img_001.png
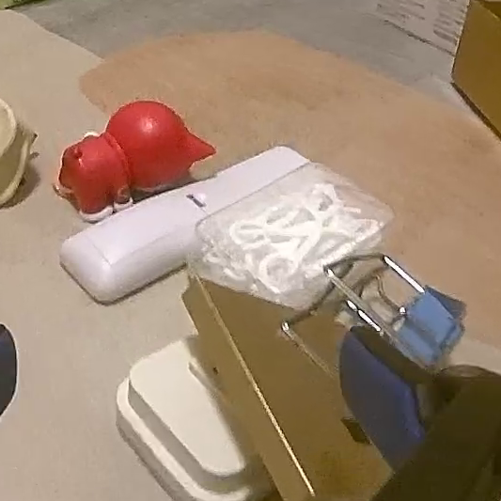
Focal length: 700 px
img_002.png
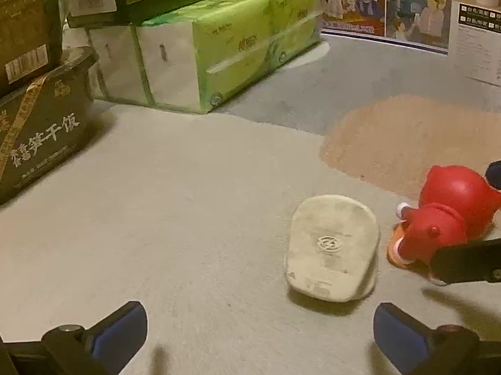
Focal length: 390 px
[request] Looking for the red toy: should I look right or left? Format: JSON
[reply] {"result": "right"}
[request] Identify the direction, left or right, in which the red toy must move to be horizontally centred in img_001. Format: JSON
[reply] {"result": "right"}
